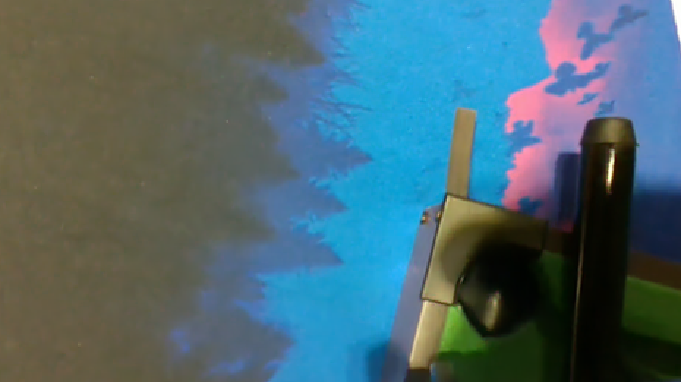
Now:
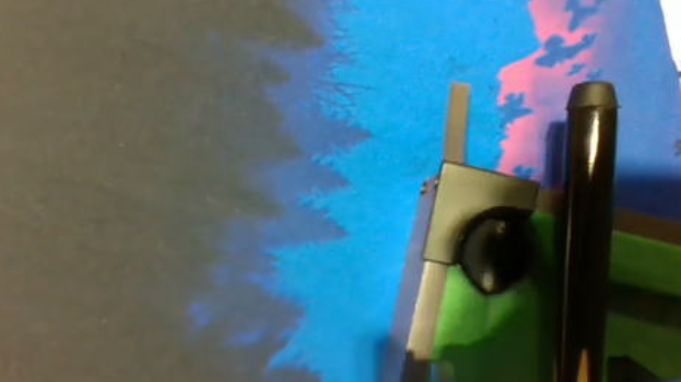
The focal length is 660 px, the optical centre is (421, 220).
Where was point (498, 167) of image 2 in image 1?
[504, 198]
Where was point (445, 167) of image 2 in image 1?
[449, 200]
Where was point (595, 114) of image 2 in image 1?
[611, 152]
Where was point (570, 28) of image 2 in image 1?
[583, 56]
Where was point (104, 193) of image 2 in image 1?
[86, 210]
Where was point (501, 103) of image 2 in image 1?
[509, 130]
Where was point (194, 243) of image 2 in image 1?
[179, 266]
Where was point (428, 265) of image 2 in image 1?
[426, 304]
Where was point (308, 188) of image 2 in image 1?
[302, 211]
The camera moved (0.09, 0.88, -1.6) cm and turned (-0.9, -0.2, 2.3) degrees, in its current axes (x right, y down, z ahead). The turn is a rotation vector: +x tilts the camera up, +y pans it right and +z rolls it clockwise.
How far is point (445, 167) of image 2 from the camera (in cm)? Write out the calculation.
In image 1: (449, 200)
Lens distortion: small
Corrected for the turn = (449, 200) rotated by (0.9, 0.2, -2.3) degrees = (450, 188)
Shift in y = 188 - 167 = 21 px
Pixels from centre = 188 - 220 = -32 px
Depth = (focal length * move down - pixels from centre * move ahead) / shift = (660 * 0.88 - (-32) * (-1.6)) / 21 = (580.8 - 51.2) / 21 = 529.6 / 21 = 25.2 cm
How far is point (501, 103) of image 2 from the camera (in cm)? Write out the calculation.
In image 1: (509, 130)
Lens distortion: small
Corrected for the turn = (509, 130) rotated by (0.9, 0.2, -2.3) degrees = (508, 116)
Shift in y = 116 - 103 = 13 px
Pixels from centre = 116 - 220 = -104 px
Depth = (focal length * move down - pixels from centre * move ahead) / shift = (660 * 0.88 - (-104) * (-1.6)) / 13 = (580.8 - 166.4) / 13 = 414.4 / 13 = 31.9 cm
